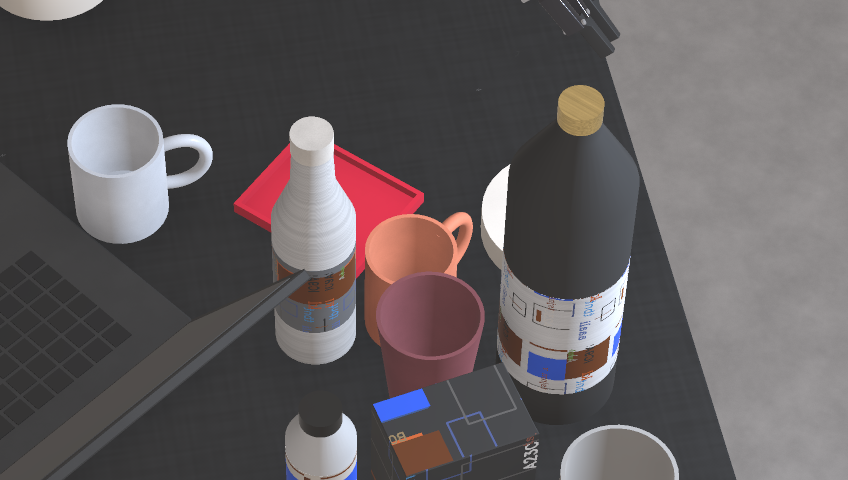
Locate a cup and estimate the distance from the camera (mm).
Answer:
[428,330], 2013 mm

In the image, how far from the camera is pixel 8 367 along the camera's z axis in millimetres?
2033

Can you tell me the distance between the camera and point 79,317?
2.063 metres

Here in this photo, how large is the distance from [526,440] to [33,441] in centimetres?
37.9

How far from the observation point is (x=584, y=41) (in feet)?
7.391

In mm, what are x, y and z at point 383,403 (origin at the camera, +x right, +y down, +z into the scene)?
(-27, 109, 1855)

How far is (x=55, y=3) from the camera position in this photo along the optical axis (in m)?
2.235

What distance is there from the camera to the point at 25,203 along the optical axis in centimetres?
212.7

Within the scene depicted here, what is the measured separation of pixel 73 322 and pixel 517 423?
38.9 cm

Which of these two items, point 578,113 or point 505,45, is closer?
point 578,113

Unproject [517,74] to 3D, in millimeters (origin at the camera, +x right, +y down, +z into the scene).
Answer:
(75, -132, 2230)

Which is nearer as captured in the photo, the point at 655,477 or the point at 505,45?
the point at 655,477

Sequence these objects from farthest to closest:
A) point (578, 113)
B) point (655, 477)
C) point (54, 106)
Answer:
point (54, 106), point (655, 477), point (578, 113)

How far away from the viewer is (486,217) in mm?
2112

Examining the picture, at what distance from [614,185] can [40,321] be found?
0.474 metres

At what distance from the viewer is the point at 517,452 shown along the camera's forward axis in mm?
1851

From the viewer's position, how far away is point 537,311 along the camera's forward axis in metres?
1.924

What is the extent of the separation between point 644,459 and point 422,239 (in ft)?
0.841
